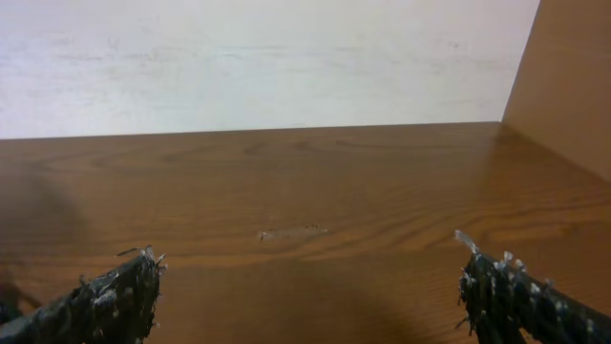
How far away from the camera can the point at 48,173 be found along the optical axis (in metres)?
0.458

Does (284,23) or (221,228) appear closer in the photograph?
(221,228)

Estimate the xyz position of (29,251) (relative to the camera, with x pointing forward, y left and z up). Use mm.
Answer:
(324, 289, -86)

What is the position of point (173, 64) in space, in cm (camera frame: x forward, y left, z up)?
(53.8, 22.6, 18.4)

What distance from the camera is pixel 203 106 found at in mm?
583

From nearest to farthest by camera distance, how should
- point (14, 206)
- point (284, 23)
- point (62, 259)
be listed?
point (62, 259) < point (14, 206) < point (284, 23)

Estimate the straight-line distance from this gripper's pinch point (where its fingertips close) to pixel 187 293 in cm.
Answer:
23.5

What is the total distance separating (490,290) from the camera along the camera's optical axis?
77 millimetres

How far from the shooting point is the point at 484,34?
587 mm

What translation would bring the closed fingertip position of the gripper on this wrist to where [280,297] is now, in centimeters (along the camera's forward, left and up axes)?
(19.2, 2.1, -8.3)

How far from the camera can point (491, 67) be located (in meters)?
0.623

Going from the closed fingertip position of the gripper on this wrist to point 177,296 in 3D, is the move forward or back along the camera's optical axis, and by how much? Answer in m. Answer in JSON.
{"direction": "forward", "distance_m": 0.190}

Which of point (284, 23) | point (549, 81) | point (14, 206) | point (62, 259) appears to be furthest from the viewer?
point (549, 81)

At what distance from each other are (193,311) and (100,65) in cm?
46.4

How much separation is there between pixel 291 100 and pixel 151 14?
27.3 cm

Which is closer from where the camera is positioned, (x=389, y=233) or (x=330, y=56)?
(x=389, y=233)

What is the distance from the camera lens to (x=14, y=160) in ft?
1.602

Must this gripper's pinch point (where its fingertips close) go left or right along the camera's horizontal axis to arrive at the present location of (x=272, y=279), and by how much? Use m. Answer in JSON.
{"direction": "left", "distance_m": 0.029}

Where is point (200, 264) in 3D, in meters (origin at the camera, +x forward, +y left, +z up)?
(0.320, 0.105, -0.097)

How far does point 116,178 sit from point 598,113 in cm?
75.5

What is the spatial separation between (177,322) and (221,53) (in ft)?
1.426

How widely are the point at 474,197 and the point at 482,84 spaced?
0.324 metres

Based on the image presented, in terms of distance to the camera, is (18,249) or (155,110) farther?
(155,110)

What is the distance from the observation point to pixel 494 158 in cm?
54.5

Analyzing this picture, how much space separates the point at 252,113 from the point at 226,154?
117mm

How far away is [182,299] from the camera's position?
11.11 inches

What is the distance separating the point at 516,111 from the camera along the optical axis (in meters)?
0.643
